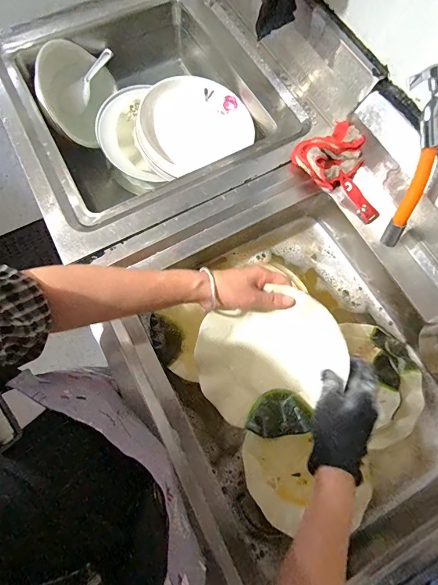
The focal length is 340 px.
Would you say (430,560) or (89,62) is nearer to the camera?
(430,560)

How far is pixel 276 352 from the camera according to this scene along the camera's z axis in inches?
20.15

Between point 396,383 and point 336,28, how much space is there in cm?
64.2

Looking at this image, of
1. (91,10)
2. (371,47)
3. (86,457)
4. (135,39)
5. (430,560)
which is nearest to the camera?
(86,457)

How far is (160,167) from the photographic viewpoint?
28.00 inches

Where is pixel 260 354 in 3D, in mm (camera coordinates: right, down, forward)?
(61, 91, 516)

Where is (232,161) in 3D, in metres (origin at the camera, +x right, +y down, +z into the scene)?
(0.025, -0.249, 0.638)

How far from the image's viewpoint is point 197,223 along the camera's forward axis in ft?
1.95

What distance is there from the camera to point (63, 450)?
0.25 m

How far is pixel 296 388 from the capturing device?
50.2 cm

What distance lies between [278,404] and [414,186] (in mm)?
371

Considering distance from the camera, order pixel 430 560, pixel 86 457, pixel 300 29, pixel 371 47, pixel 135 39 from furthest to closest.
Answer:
pixel 135 39 > pixel 300 29 > pixel 371 47 > pixel 430 560 > pixel 86 457

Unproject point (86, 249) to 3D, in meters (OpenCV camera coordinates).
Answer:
(-0.224, -0.074, 0.566)

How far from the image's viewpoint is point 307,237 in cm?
71.6

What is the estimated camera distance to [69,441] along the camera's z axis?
261 mm

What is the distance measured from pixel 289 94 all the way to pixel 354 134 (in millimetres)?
185

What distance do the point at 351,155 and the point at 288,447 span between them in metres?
0.53

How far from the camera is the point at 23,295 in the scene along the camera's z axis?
1.101 feet

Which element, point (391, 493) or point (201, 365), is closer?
point (201, 365)

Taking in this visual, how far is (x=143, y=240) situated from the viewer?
22.79 inches

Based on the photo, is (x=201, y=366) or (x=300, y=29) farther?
(x=300, y=29)

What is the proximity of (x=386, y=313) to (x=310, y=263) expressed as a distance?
17.1cm

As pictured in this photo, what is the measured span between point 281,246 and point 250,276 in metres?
0.26
